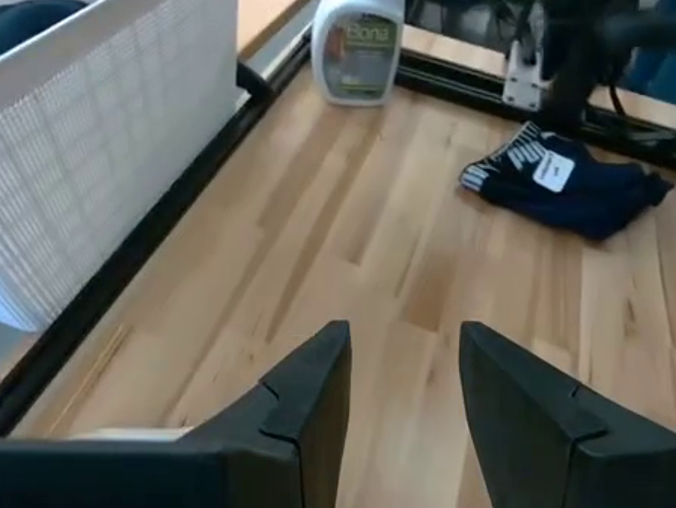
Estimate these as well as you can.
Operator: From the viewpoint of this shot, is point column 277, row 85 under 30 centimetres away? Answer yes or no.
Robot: no
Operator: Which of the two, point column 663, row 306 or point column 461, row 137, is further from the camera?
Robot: point column 461, row 137
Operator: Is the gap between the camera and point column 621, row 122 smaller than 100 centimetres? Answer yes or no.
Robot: yes
